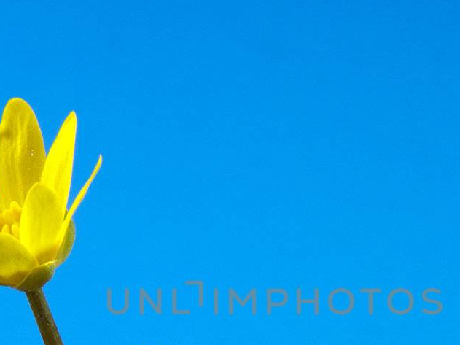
Query: Calculate the distance from the yellow flower near (15, 208) to the yellow petal near (17, 153). Give it in centimeters. Just the number.
Result: 0.8
Query: What's the depth of the yellow petal near (17, 153) in this frame? Give it in centimeters. Just the number.
Result: 20.3
